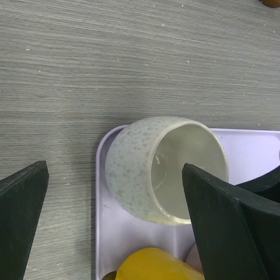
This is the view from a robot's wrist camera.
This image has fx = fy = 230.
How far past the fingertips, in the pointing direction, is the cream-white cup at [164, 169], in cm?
Approximately 5.0 cm.
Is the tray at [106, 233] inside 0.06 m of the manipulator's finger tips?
No.
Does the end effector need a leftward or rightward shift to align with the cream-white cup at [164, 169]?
Right.
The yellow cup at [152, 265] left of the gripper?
No.
